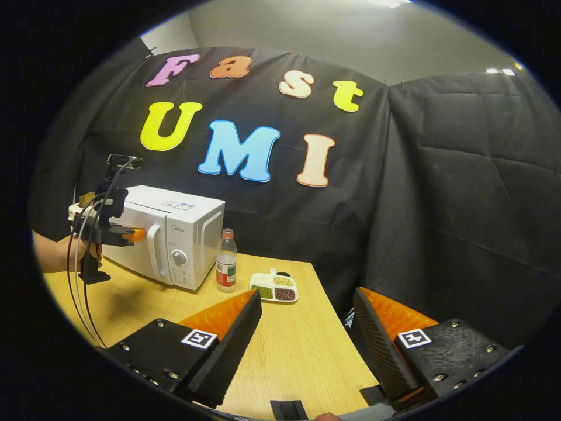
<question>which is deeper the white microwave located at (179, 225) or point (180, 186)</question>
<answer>Point (180, 186).</answer>
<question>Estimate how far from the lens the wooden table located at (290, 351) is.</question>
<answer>About 11.9 in.</answer>
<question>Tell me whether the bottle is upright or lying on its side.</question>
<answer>Standing upright.</answer>
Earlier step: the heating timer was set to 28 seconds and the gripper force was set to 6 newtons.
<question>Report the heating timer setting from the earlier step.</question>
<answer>The heating timer was set to 28 seconds.</answer>
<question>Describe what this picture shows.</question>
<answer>A fisheye view past two black and orange gripper jaws shows a wooden table with a white microwave, a bottle and a divided dish of food, another gripper held at the left, and colorful letters reading "Fast UMI" on a black curtain behind.</answer>
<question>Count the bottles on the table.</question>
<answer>There is one bottle on the table.</answer>
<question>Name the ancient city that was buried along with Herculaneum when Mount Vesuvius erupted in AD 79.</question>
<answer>The city was Pompeii.</answer>
